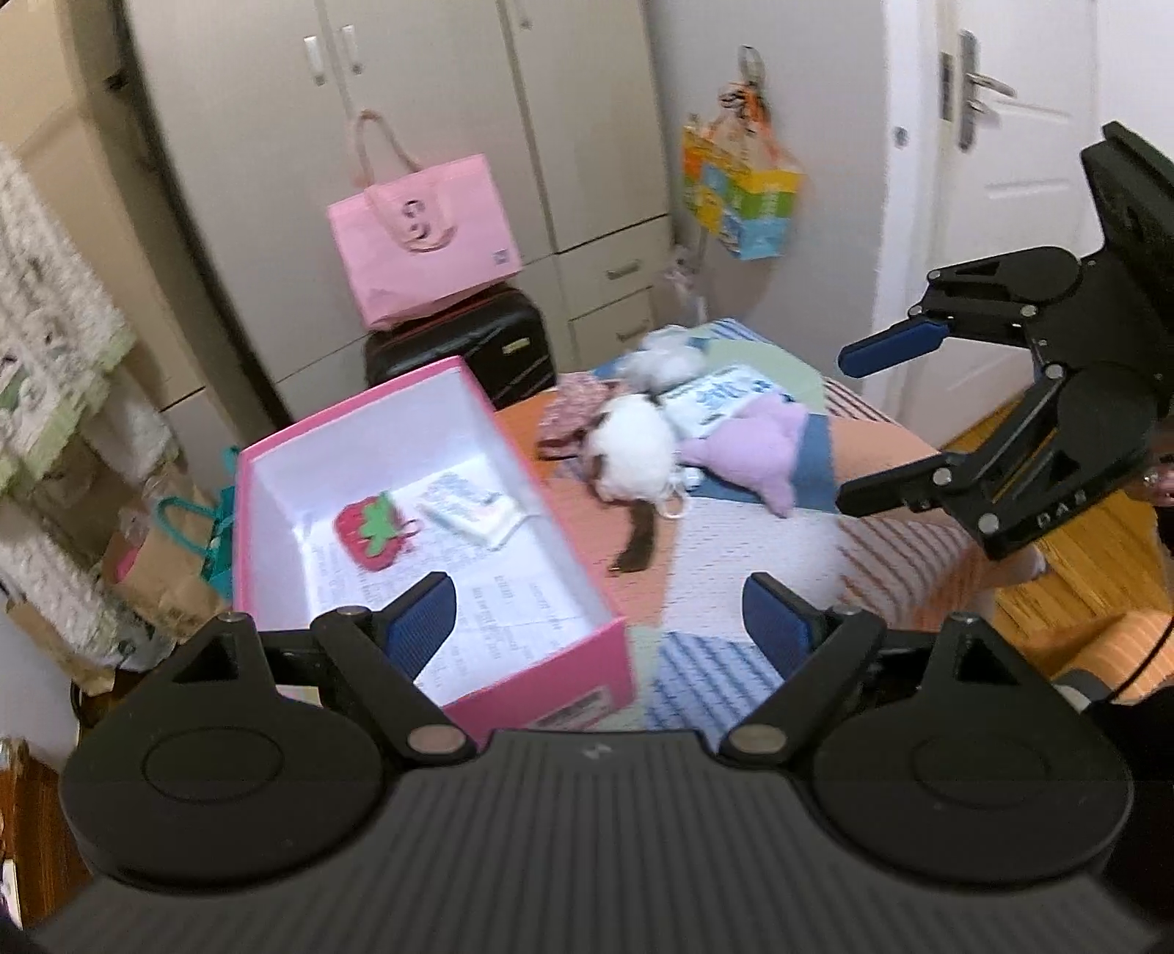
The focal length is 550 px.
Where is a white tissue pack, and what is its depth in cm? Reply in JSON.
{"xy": [478, 511], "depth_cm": 42.9}
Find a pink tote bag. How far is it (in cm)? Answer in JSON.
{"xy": [423, 239], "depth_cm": 93.7}
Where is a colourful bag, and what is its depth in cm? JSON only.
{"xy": [742, 199], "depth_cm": 92.1}
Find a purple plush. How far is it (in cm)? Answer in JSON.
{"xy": [764, 452], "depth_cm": 42.1}
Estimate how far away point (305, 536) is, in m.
0.455
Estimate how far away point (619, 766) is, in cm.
5.4
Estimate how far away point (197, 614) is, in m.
0.885
